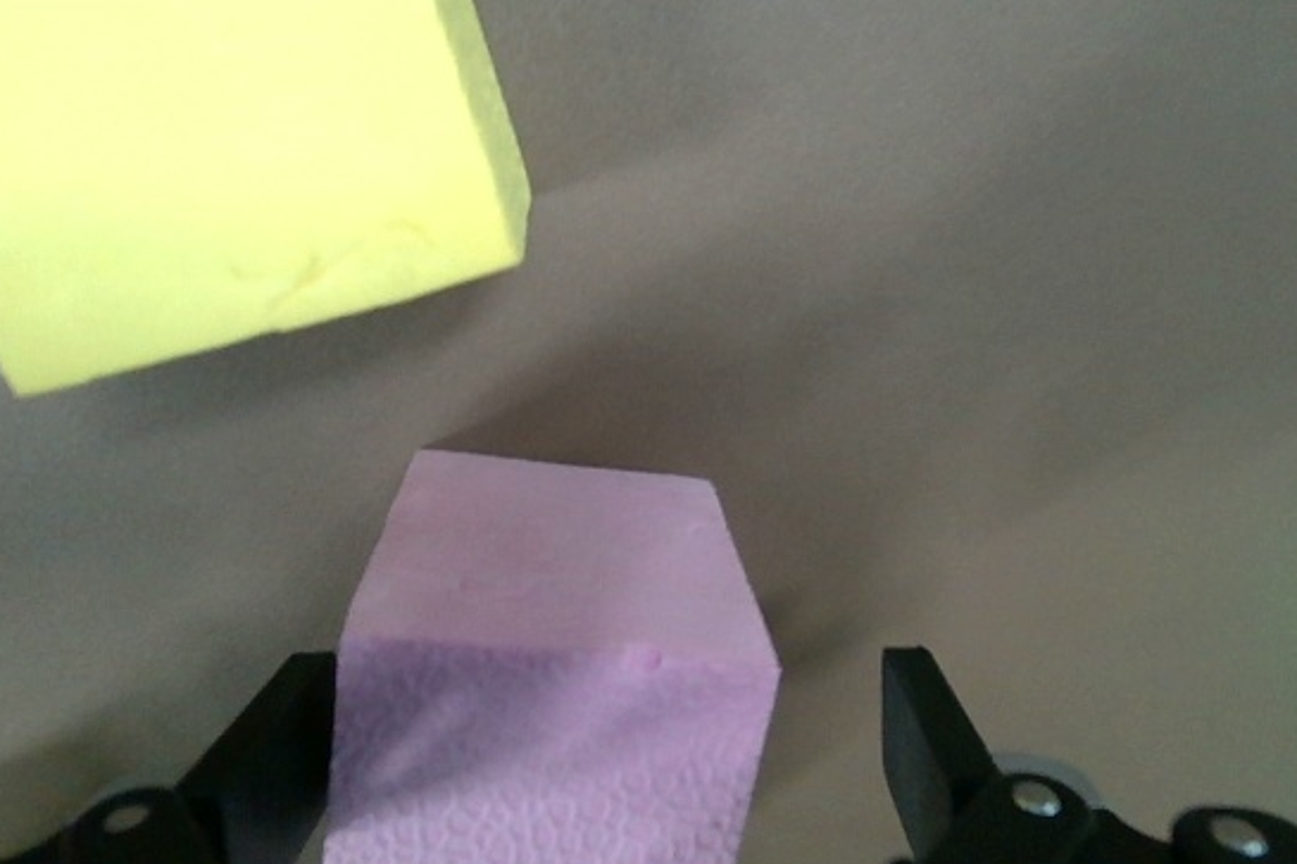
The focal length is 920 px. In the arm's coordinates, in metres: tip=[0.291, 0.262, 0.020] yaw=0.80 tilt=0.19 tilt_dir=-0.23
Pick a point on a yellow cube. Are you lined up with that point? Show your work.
Yellow cube: at (205, 65)
Spot straight below the gripper: (613, 665)
Gap right in the image ≈ -0.044 m
Gap up in the image ≈ 0.104 m
Image right, in the arm's axes = (cos(yaw), sin(yaw)) = (cos(0.80), sin(0.80)) = (0.697, 0.717)
Image up, in the arm's axes = (-sin(yaw), cos(yaw)) = (-0.717, 0.697)
Move = gap right × image right + gap up × image up = -0.044 × (0.697, 0.717) + 0.104 × (-0.717, 0.697) = (-0.105, 0.041) m
Target = tip + move = (0.291, 0.262) + (-0.105, 0.041) = (0.186, 0.303) m
Length of the move = √((-0.105)² + 0.041²) = 0.113 m
Lined up (within 0.02 m)? 0.113 ≥ 0.02, so no
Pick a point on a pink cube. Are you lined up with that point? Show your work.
Pink cube: at (550, 708)
Spot straight below the gripper: (613, 665)
Gap right in the image ≈ -0.010 m
Gap up in the image ≈ 0.017 m, ignoring height (the point only appears below the landing spot because of the viewpoint)
Image right, in the arm's axes = (cos(yaw), sin(yaw)) = (cos(0.80), sin(0.80)) = (0.697, 0.717)
Image up, in the arm's axes = (-sin(yaw), cos(yaw)) = (-0.717, 0.697)
Move = gap right × image right + gap up × image up = -0.010 × (0.697, 0.717) + 0.017 × (-0.717, 0.697) = (-0.019, 0.005) m
Target = tip + move = (0.291, 0.262) + (-0.019, 0.005) = (0.272, 0.267) m
Length of the move = √((-0.019)² + 0.005²) = 0.01965 m
Lined up (within 0.02 m)? 0.01965 < 0.02, so yes
